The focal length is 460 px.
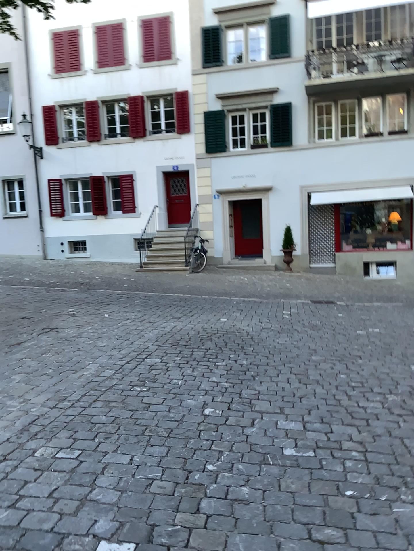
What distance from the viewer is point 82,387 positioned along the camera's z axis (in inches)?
151

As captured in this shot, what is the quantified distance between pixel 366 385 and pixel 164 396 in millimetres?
1733

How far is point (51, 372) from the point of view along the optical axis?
4230 millimetres

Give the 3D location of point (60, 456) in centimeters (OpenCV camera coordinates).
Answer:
(-85, 109, 267)

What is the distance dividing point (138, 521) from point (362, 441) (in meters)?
1.52

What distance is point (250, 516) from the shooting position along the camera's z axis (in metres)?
2.12

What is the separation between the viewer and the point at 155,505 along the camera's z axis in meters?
2.20

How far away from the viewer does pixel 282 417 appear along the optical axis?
10.7 feet

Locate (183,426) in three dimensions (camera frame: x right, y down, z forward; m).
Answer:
(-0.15, 1.06, 3.10)

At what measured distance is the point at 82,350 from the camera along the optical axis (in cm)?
495

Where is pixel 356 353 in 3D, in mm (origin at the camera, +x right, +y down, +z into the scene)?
(1618, 905, 4977)

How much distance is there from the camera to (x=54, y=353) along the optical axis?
4852mm

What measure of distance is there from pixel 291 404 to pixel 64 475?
1751 mm

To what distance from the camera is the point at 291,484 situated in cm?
238

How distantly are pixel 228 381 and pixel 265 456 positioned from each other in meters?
1.41

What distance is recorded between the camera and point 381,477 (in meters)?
2.46
